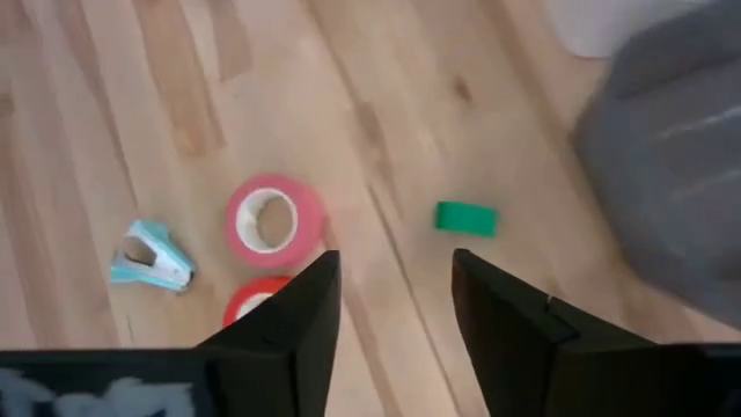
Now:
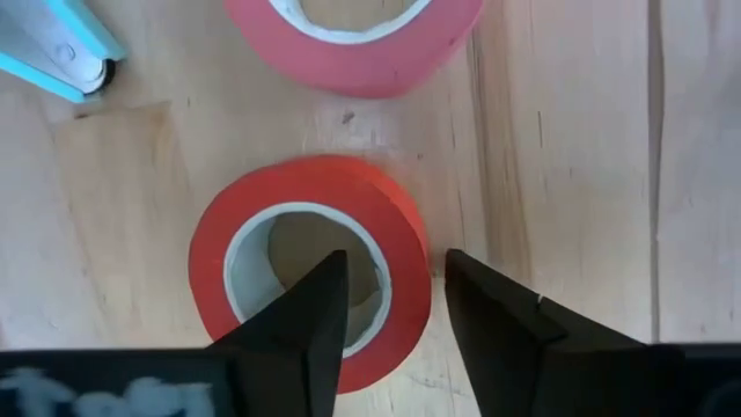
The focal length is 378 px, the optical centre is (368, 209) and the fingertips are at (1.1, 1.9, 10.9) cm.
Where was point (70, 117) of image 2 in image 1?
[174, 296]
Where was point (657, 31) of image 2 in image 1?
[389, 232]
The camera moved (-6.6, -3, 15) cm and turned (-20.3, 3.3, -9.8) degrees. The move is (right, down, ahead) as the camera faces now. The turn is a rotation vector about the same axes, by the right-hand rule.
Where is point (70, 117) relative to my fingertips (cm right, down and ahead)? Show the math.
Match in image 1: (174, 296)
Lens distortion: small
With the camera's turn undone = (174, 296) rotated by (20.3, -3.3, 9.8) degrees = (145, 124)
Disparity in x = 145 − 70 = 75 px
Pixels from centre = 145 − 368 = -223 px
Depth = (focal length × move right − pixels from centre × move ahead) / disparity = (378 × (-6.6) − (-223) × 15) / 75 = (-2494.8 − (-3345)) / 75 = 850.2 / 75 = 11.3 cm
Right of the camera = (x − centre x) × depth / focal length = (70 − 368) × 11.3 / 378 = -8.9 cm
Down from the camera = (y − centre y) × depth / focal length = (117 − 209) × 11.3 / 378 = -2.8 cm
Offset = (right, down, depth) − fingertips = (-8.9, -2.8, 11.3) − (1.1, 1.9, 10.9) = (-10.0, -4.7, 0.4) cm
Between the fingers? no
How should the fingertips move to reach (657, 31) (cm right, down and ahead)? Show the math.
Match in image 1: (389, 232)
Lens distortion: small
With the camera's turn undone = (389, 232) rotated by (20.3, -3.3, 9.8) degrees = (375, 97)
Disparity in x = 375 − 657 = -282 px
Pixels from centre = 375 − 368 = 7 px
Depth = (focal length × move right − pixels from centre × move ahead) / disparity = (378 × (-6.6) − 7 × 15) / (-282) = (-2494.8 − 105) / (-282) = -2599.8 / (-282) = 9.2 cm
Right of the camera ≈ 7.2 cm
Down from the camera ≈ -4.4 cm
Offset = (right, down, depth) − fingertips = (7.2, -4.4, 9.2) − (1.1, 1.9, 10.9) = (6.1, -6.3, -1.7) cm
Between the fingers? no
